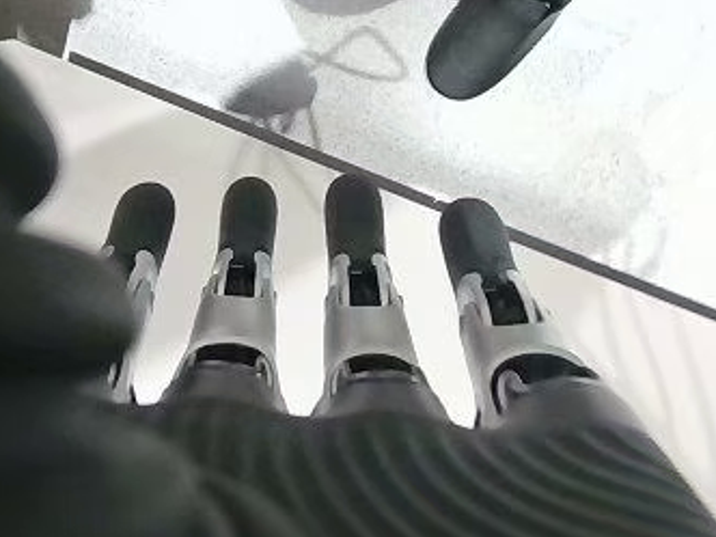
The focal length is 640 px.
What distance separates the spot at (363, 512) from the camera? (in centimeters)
7

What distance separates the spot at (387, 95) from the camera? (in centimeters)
53

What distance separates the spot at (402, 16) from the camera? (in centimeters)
51

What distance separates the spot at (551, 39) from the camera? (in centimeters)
51

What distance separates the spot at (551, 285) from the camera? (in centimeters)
49

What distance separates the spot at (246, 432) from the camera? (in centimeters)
8

